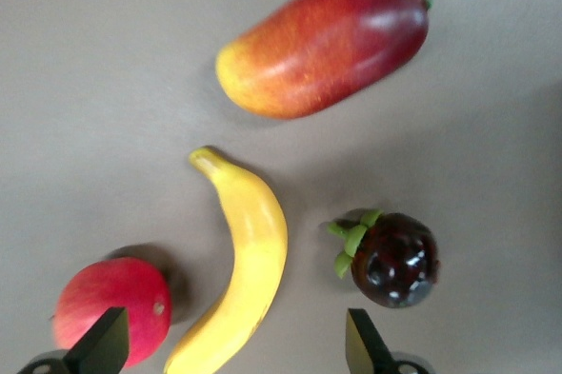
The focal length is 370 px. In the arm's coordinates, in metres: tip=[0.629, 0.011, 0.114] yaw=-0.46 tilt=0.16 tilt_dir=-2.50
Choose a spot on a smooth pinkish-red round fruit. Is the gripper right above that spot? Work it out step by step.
Smooth pinkish-red round fruit: pixel (116, 282)
Where the gripper would land: (253, 253)
Error right in the picture: about -0.092 m
Error up in the picture: about -0.018 m
Picture right, in the arm's axes = (cos(yaw), sin(yaw)) = (cos(-0.46), sin(-0.46)) = (0.896, -0.444)
Picture up, in the arm's axes = (-sin(yaw), cos(yaw)) = (0.444, 0.896)
Move = error right * picture right + error up * picture up = -0.092 * (0.896, -0.444) + (-0.018) * (0.444, 0.896) = (-0.090, 0.025) m
New position = tip + move = (0.629, 0.011) + (-0.090, 0.025) = (0.539, 0.036) m
Length of the move = sqrt((-0.090)^2 + 0.025^2) = 0.093 m
Lined up (within 0.02 m)? 0.093 >= 0.02, so no
